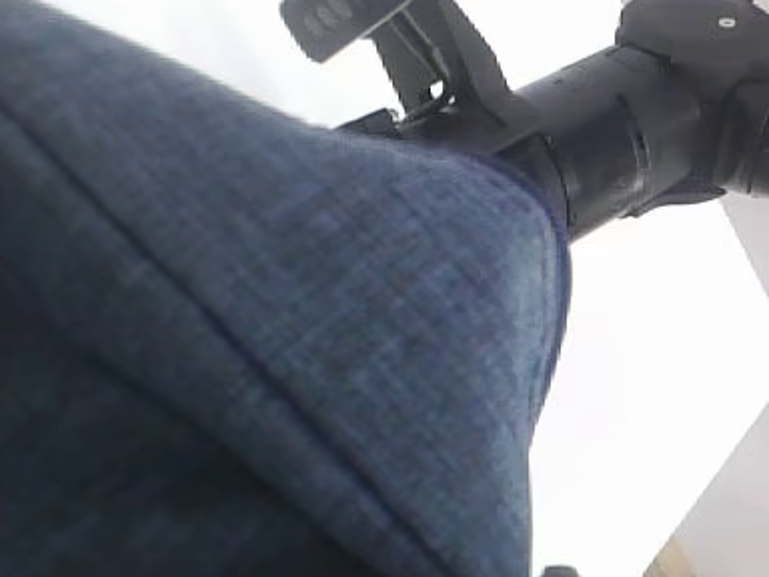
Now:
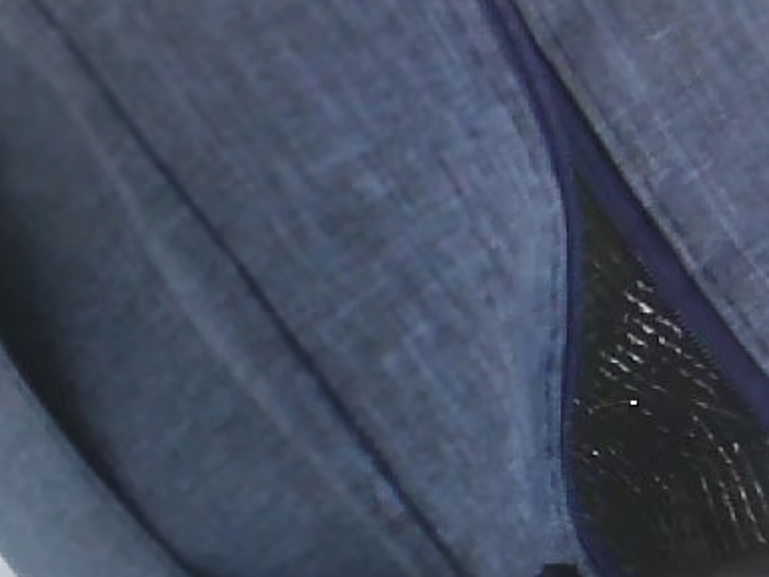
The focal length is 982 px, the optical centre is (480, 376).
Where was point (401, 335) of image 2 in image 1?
moved
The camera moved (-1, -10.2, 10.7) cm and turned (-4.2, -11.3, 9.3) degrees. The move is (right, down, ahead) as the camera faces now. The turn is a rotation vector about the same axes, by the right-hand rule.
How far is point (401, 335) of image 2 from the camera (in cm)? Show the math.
In image 1: it moved, so can't triangulate
Depth ~ 9.2 cm
